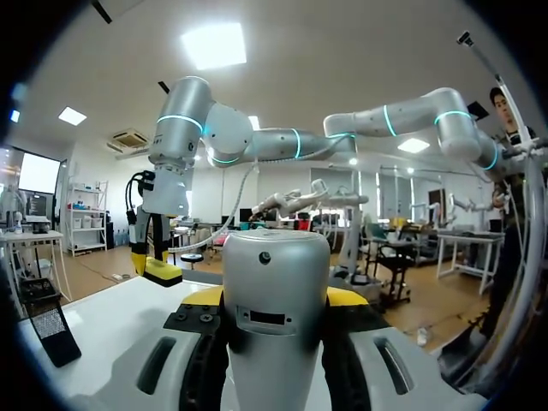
How far away does pixel x=390, y=83 sit from the point where this was shot? Answer in meters.
=> About 1.54 m.
Of pixel x=378, y=227 and pixel x=233, y=122, which sits deeper in the scene?
=> Pixel x=378, y=227.
Could you estimate how much farther pixel x=335, y=227 is from the camera than pixel x=248, y=71? Answer in meters.
=> About 2.68 m further away.
Which is at a greater distance from the camera, pixel x=145, y=138 or pixel x=283, y=271?
=> Pixel x=145, y=138 is the farther one.
